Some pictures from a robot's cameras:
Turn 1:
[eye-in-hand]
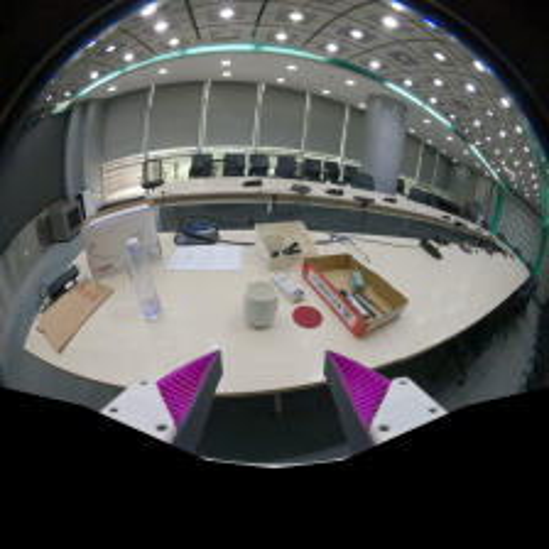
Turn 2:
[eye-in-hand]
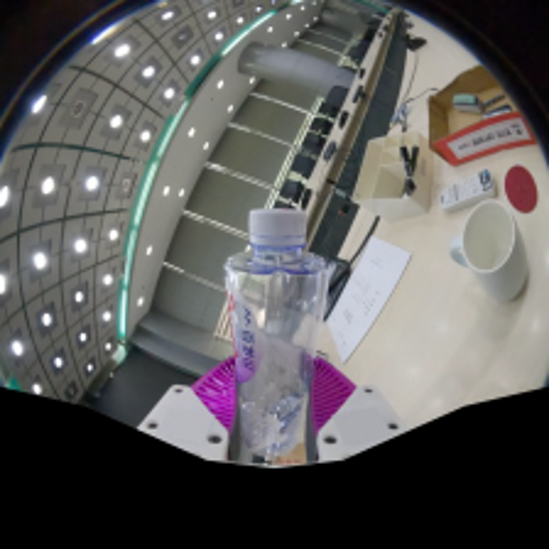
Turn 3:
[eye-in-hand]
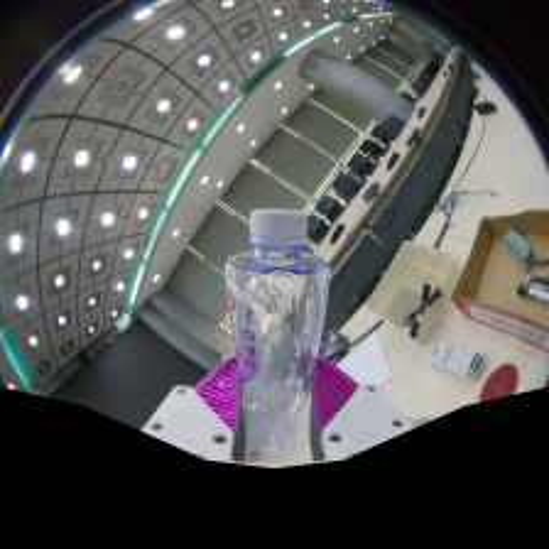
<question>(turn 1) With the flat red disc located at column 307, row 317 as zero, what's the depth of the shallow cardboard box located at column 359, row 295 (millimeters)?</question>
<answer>108</answer>
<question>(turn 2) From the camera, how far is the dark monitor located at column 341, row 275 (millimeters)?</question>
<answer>634</answer>
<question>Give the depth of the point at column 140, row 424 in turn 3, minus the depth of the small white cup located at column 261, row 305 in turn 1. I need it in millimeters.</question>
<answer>1979</answer>
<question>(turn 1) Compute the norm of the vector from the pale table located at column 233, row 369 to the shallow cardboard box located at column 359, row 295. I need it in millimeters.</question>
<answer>499</answer>
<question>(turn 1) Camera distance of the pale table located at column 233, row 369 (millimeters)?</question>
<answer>451</answer>
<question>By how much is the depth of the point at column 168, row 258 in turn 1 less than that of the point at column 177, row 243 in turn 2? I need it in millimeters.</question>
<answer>4283</answer>
